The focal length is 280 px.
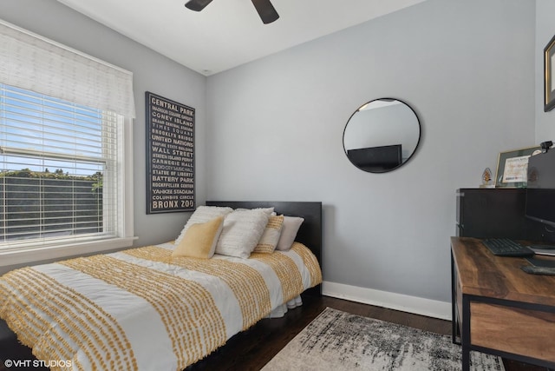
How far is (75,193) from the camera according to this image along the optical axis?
8.20ft

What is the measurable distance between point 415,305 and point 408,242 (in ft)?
1.74

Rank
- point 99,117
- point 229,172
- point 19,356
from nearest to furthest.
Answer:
point 19,356 → point 99,117 → point 229,172

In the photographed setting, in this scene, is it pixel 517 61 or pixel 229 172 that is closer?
pixel 517 61

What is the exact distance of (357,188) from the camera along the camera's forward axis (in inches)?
105

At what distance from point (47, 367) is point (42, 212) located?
1654mm

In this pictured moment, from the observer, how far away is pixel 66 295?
4.64ft

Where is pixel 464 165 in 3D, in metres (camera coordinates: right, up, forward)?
(1.49, 0.16, 2.20)

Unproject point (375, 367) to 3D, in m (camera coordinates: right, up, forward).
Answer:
(0.58, -1.07, 1.63)

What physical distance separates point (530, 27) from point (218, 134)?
3.15 metres

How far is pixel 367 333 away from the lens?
2.03 m

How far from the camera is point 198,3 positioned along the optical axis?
2.01 m

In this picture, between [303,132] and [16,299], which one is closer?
[16,299]

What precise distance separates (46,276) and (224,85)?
9.14 ft

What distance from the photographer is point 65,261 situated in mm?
2135

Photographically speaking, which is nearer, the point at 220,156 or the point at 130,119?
the point at 130,119

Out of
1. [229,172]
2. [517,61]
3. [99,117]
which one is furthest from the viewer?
[229,172]

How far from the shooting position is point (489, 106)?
2.13 meters

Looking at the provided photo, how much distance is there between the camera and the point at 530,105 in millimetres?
2004

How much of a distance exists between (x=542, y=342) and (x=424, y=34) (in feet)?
7.80

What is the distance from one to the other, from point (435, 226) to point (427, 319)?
0.76 m

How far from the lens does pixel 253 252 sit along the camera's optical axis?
98.7 inches

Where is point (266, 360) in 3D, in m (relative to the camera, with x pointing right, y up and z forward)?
(-0.07, -1.09, 1.72)
